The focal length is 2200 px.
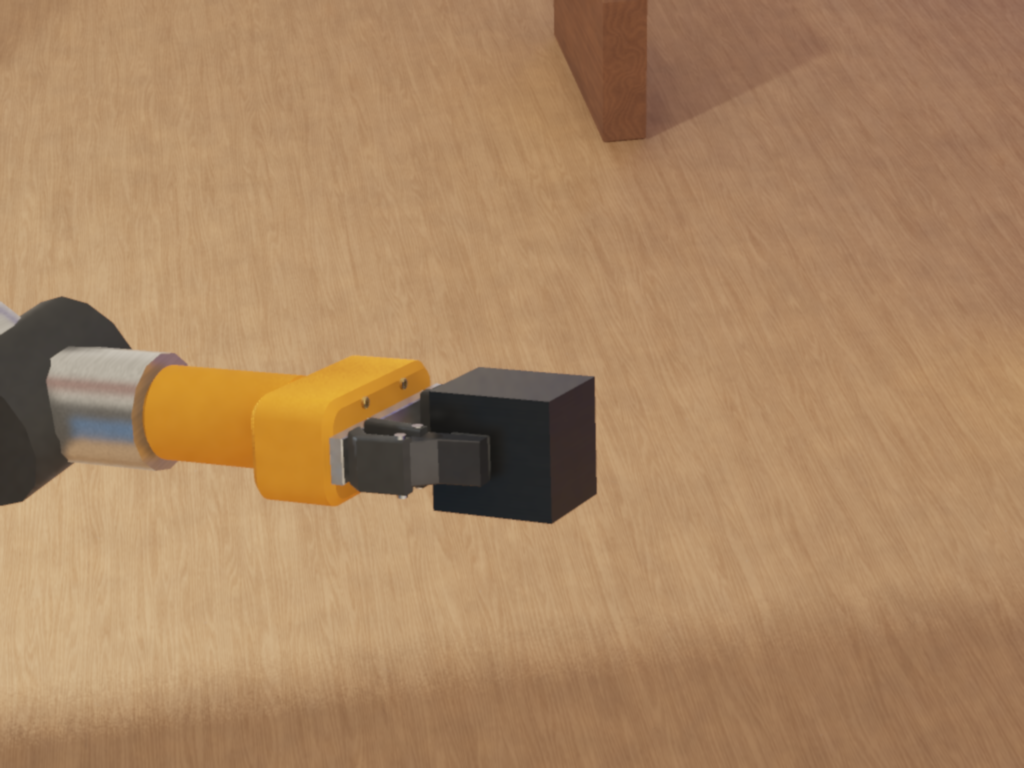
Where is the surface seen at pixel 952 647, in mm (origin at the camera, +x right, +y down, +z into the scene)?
(453, 271, 2261)

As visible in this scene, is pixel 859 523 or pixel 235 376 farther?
pixel 859 523

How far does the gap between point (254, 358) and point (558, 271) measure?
0.445 meters

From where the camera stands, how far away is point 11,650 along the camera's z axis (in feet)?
7.524

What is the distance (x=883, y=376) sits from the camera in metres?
2.719

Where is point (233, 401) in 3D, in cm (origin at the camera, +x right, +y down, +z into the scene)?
(-11.6, 0.7, 91.6)

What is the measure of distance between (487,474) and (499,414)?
0.080 ft

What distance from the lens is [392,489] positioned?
2.807 ft

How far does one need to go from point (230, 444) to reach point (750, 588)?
1497mm

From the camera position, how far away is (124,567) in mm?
2414

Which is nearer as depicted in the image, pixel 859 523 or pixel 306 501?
pixel 306 501

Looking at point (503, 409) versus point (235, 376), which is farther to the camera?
point (235, 376)

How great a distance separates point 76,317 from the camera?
0.978 metres

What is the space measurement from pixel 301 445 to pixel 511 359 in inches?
75.07

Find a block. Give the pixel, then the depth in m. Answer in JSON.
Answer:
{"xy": [523, 442], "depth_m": 0.858}

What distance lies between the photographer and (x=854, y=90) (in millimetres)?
3455

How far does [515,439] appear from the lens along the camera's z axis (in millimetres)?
859

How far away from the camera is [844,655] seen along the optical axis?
225.4 cm
